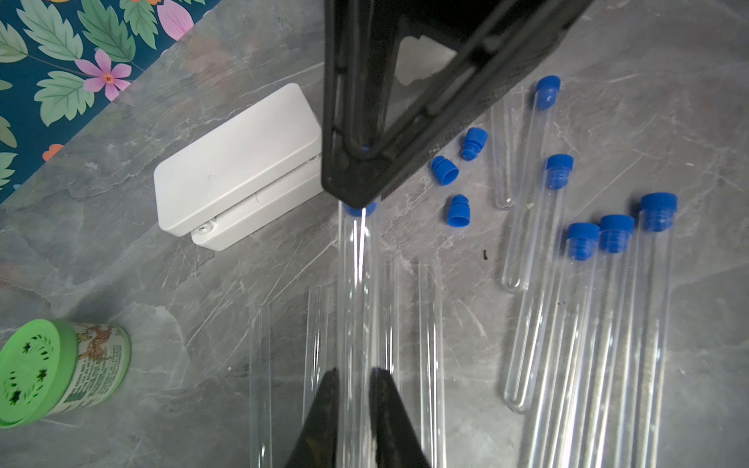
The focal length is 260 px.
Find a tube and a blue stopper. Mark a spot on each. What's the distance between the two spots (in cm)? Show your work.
Tube: at (516, 272), depth: about 17.8 cm
Blue stopper: at (458, 213), depth: about 18.6 cm
Gap in the image plane: about 5.3 cm
Depth gap = 18.6 - 17.8 = 0.8 cm
Total distance = sqrt(gap in the image plane^2 + depth gap^2) = sqrt(5.3^2 + 0.8^2) = 5.4 cm
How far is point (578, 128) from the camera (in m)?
0.198
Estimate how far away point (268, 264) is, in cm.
22.7
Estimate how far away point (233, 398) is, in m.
0.199
